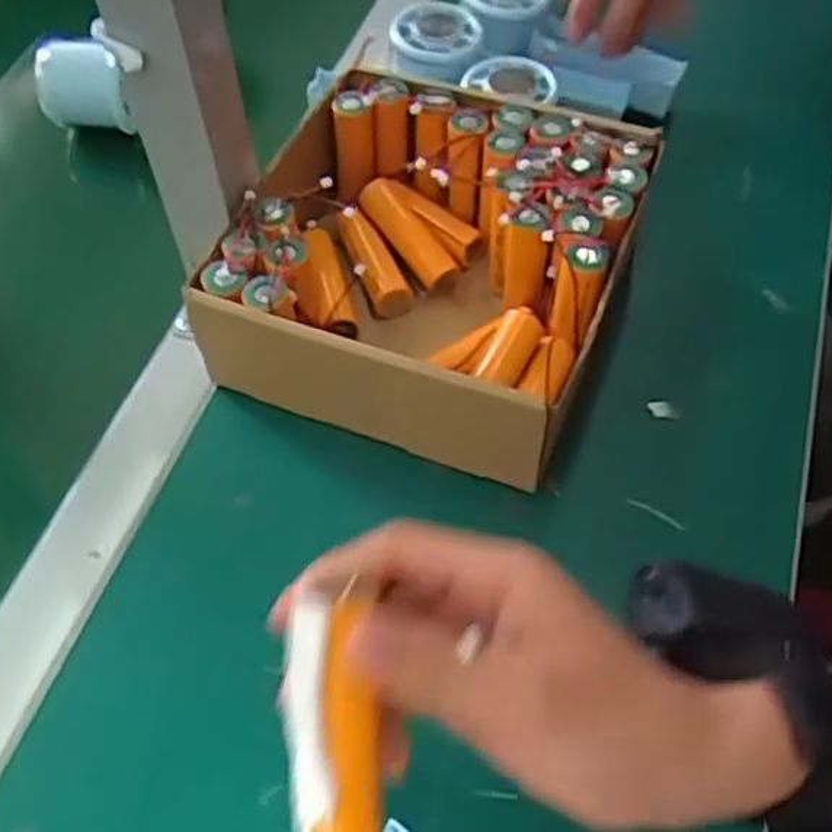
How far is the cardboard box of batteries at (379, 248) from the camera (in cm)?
47.3
